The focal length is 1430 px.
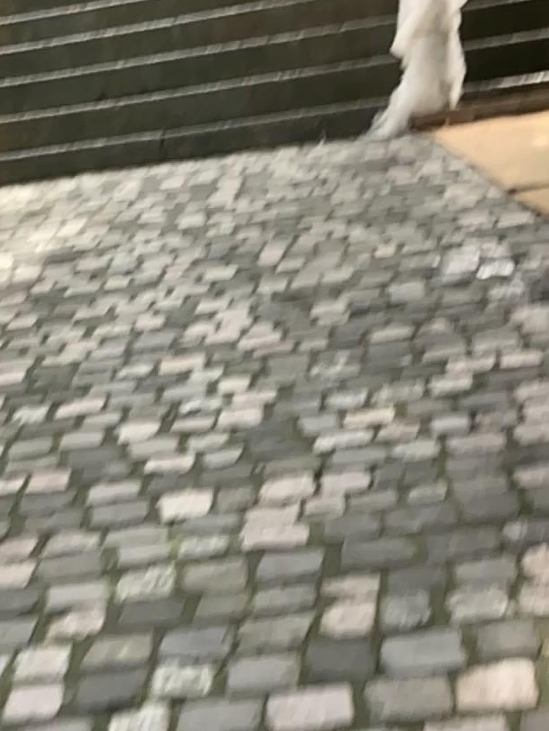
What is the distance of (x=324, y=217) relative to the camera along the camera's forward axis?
14.1ft

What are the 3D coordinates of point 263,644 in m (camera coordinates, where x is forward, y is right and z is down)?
(1.79, -0.01, 0.35)

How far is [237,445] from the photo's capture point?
2565mm

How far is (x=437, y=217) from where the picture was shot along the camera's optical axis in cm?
404

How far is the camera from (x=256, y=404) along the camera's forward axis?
2.77 metres

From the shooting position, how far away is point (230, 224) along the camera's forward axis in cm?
446

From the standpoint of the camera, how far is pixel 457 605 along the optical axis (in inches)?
71.9

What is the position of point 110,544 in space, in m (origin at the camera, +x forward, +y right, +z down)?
(2.20, -0.25, 0.28)

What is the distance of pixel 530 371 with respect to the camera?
2699 millimetres

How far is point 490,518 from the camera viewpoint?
2094 mm

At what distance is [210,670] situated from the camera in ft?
5.69

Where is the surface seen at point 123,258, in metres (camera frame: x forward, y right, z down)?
(4.30, -0.45, -0.32)
